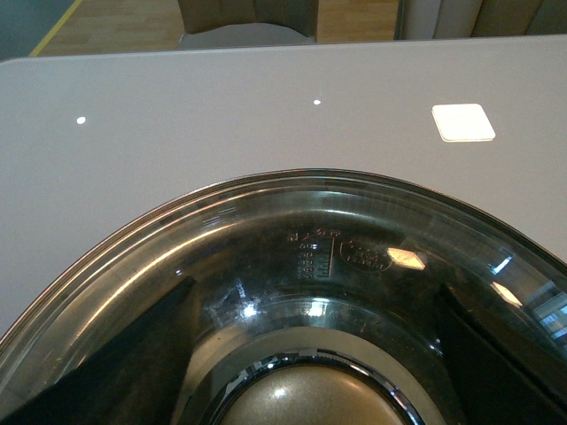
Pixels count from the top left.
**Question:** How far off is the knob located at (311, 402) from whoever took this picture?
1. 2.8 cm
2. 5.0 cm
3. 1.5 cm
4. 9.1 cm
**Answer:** 4

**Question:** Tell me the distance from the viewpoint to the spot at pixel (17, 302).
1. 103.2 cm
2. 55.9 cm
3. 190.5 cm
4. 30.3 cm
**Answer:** 4

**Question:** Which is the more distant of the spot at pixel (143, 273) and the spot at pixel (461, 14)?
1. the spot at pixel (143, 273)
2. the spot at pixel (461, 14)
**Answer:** 2

